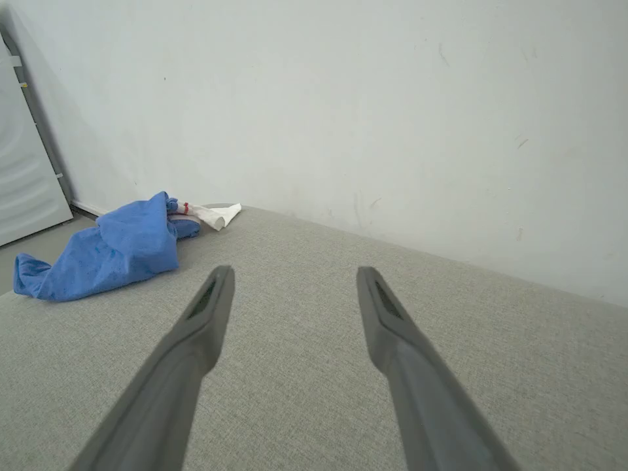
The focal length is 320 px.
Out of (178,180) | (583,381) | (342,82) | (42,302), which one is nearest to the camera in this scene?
(583,381)

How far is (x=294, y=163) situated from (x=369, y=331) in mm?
588

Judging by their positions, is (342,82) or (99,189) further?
(99,189)

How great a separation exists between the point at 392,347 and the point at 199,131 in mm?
797

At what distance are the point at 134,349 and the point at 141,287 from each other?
0.315 feet

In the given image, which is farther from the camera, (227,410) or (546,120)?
(546,120)

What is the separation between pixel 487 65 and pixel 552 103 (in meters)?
0.088

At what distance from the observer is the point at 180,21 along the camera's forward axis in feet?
2.136

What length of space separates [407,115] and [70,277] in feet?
1.594

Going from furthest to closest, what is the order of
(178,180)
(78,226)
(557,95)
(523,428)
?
(78,226) → (178,180) → (557,95) → (523,428)

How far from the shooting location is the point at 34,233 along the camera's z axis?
1.366 m

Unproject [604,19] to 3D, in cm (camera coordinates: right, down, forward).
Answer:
(30.0, -22.2, 32.9)

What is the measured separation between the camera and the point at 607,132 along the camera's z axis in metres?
0.368

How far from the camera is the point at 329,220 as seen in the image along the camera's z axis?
0.661m

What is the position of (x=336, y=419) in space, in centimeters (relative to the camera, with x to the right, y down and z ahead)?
(1.4, 11.9, 20.8)

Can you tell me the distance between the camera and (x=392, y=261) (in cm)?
39.5

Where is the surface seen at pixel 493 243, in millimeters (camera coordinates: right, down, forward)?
(267, 13, 496)

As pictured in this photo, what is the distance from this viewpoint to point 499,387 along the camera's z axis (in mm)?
230

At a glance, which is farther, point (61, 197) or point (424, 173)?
point (61, 197)

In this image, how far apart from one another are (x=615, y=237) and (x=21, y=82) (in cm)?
181.1

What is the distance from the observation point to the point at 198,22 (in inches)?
24.66

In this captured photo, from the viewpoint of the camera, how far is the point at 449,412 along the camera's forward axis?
6.2 centimetres

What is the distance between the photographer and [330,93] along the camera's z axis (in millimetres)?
539
